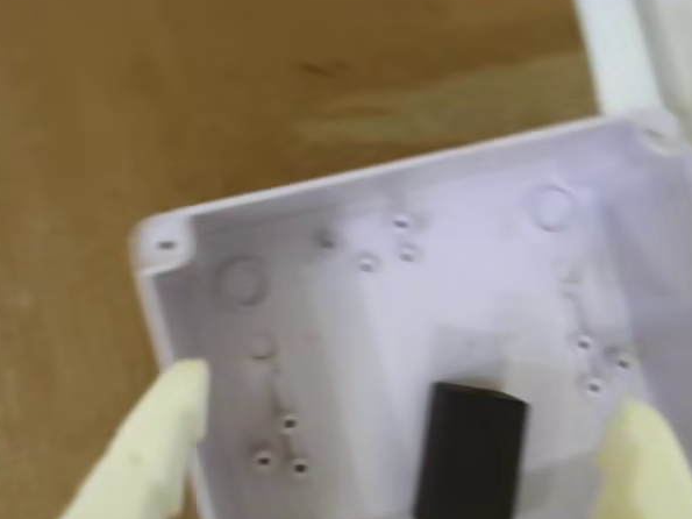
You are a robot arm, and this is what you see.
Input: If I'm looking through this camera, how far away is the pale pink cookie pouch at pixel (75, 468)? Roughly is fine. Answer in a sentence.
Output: I don't see any pale pink cookie pouch in this image.
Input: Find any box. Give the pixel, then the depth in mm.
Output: (322, 319), 241 mm
